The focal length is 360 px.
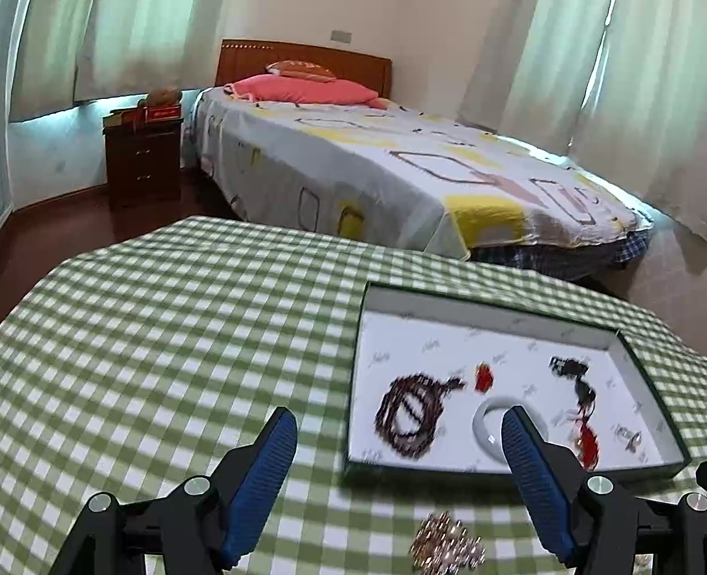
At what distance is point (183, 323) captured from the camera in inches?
13.18

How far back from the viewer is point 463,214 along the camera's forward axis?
57.0cm

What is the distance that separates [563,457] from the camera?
7.7cm

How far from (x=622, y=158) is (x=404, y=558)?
183.0cm

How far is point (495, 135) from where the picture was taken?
188.4 cm

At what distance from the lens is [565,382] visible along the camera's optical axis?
12.97 inches

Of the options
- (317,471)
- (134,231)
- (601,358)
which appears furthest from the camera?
(134,231)

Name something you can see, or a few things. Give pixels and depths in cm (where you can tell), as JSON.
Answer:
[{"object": "green checked tablecloth", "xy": [165, 325], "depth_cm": 32.9}, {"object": "shallow white-lined box", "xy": [368, 310]}, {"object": "red bead", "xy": [483, 378], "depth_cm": 31.5}, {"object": "dark bead string", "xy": [408, 413]}, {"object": "white bangle", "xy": [484, 434]}]

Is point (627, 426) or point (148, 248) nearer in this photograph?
point (627, 426)

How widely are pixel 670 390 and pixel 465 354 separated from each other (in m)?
0.32

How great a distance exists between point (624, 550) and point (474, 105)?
235.1 centimetres

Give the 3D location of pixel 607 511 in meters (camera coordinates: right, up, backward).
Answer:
(0.054, -0.048, -0.053)

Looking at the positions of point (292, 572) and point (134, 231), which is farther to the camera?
point (134, 231)

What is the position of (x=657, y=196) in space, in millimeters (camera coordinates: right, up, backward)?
(1357, 466, -1185)

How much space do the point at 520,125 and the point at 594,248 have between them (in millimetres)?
1066

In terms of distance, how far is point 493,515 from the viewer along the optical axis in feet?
0.67

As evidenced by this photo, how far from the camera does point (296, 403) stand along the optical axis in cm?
27.6

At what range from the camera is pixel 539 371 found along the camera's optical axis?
1.120 ft
